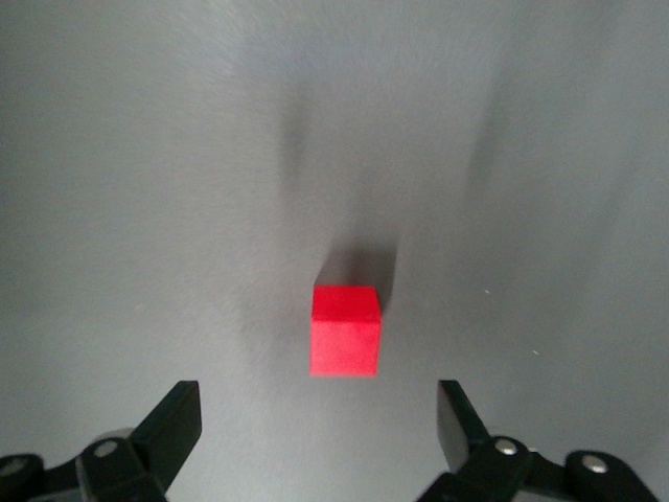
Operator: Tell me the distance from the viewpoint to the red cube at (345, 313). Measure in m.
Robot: 0.207 meters
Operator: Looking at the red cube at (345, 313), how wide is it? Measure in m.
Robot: 0.034 meters
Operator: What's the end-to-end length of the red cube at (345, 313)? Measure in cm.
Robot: 4.9 centimeters
